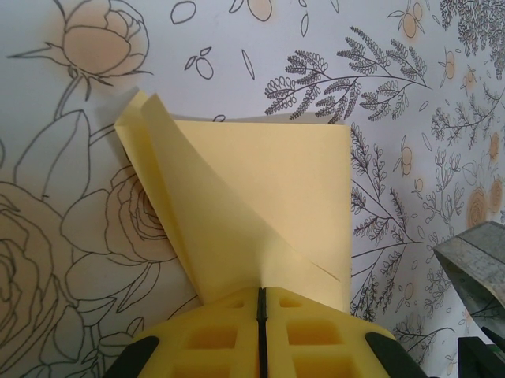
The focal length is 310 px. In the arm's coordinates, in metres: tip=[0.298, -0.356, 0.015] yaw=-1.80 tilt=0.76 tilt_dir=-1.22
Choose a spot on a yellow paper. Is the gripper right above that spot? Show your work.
Yellow paper: pixel (249, 198)
Where the gripper would land: (256, 299)
Offset right in the image ≈ -0.003 m
Offset up in the image ≈ 0.032 m
Image right, in the arm's axes = (cos(yaw), sin(yaw)) = (cos(-1.80), sin(-1.80)) = (-0.227, -0.974)
Image up, in the arm's axes = (-sin(yaw), cos(yaw)) = (0.974, -0.227)
Move = offset right × image right + offset up × image up = -0.003 × (-0.227, -0.974) + 0.032 × (0.974, -0.227) = (0.032, -0.004) m
New position = tip + move = (0.298, -0.356) + (0.032, -0.004) = (0.330, -0.360) m
Distance to move = √(0.032² + (-0.004)²) = 0.032 m
Lined up (within 0.02 m)? 0.032 ≥ 0.02, so no
